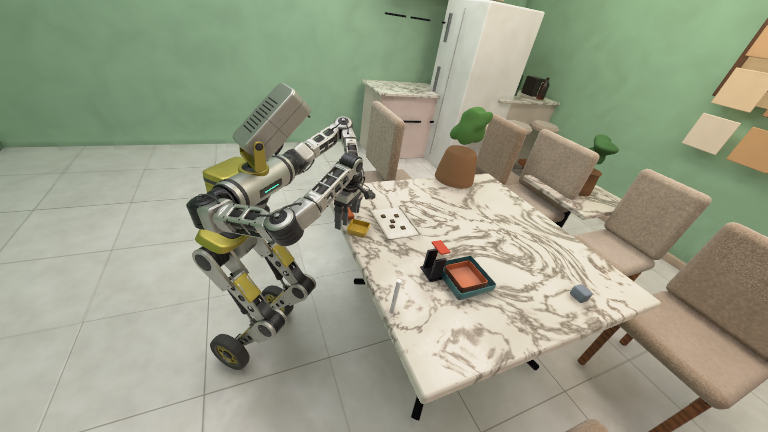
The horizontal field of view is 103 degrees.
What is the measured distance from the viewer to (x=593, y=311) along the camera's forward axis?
123.4cm

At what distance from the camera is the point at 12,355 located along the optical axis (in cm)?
147.1

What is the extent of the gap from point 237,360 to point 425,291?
1003 millimetres

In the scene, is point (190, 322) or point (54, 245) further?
point (54, 245)

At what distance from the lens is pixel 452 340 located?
1.030m

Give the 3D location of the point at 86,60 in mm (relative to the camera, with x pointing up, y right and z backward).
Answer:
(1429, -2733, -2803)

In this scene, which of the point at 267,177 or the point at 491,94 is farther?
the point at 491,94

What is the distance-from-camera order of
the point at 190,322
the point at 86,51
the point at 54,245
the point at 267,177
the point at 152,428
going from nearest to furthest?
the point at 267,177, the point at 152,428, the point at 190,322, the point at 54,245, the point at 86,51

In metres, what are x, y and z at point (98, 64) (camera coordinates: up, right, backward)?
(1.415, -2.666, -2.849)

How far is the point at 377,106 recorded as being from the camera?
7.652ft

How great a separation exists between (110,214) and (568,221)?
13.887ft

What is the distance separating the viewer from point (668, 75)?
2851 mm

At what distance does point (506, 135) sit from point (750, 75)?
1836mm

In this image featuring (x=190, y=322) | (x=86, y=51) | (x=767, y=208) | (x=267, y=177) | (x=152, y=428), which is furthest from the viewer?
(x=86, y=51)

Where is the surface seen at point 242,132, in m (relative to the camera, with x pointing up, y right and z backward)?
(0.276, -0.468, -1.010)

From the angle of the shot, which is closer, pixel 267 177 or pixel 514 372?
pixel 267 177

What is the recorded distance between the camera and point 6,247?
1.982 m

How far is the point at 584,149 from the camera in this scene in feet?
7.070

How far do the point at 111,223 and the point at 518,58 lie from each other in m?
4.022

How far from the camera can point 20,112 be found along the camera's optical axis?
9.292ft

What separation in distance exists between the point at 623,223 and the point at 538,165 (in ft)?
2.353

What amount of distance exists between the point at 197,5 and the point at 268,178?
114.36 inches

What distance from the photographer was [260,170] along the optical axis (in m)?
1.030
